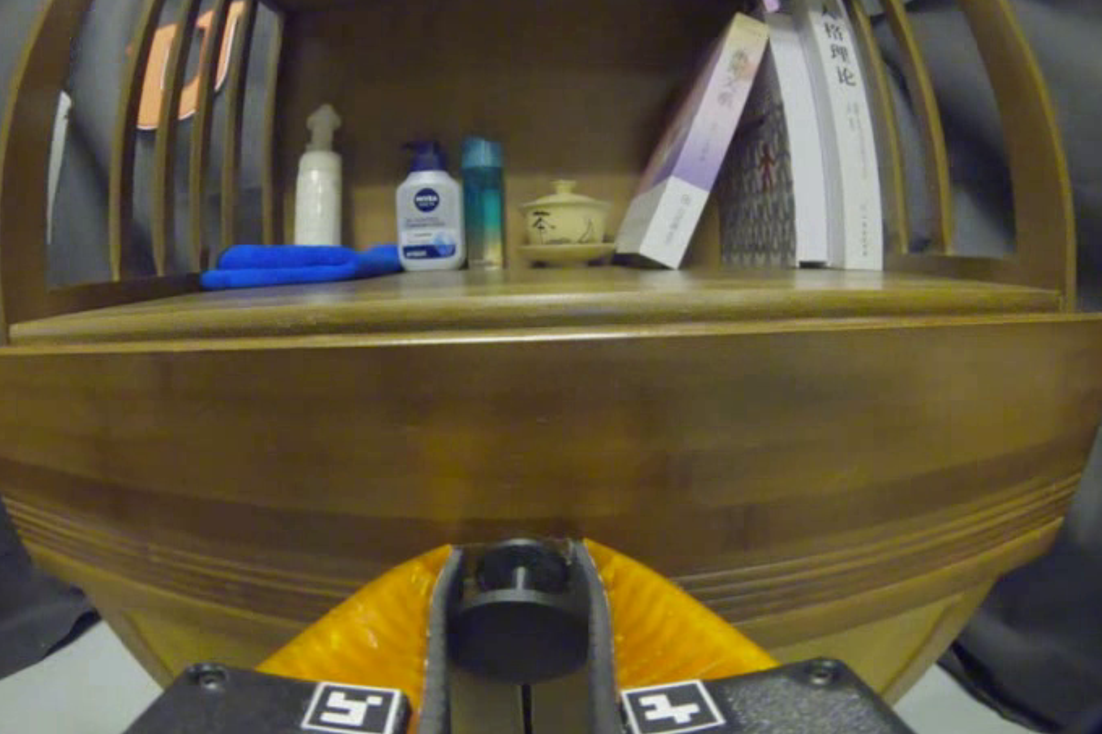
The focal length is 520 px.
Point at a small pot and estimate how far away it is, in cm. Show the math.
Position in the image: (564, 216)
Edge pixels: (524, 214), (608, 211)
Size in the image = sqrt((608 - 524)**2 + (214 - 211)**2) = 84 px
Physical size ~ 7.0 cm
Distance = focal length * physical size / size in the image = 520 * 7.0 / 84 = 43.3 cm
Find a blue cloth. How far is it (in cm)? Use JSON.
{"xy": [255, 264], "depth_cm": 36.4}
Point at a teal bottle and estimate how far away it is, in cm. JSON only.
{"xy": [478, 154], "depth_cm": 44.9}
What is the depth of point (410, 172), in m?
0.448
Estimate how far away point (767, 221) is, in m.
0.377
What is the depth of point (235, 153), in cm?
39.8
